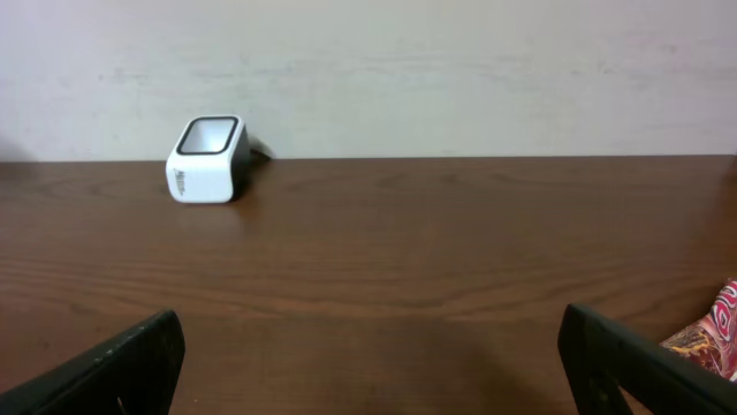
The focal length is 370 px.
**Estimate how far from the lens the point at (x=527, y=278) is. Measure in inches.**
14

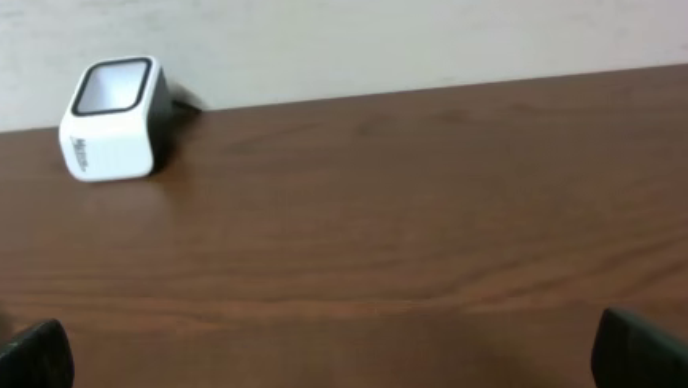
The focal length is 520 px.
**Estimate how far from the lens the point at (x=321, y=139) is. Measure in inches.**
20

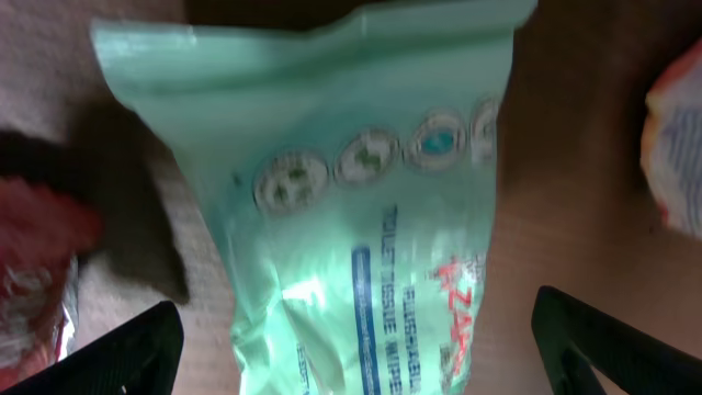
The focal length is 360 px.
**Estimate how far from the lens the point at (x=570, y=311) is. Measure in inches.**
3

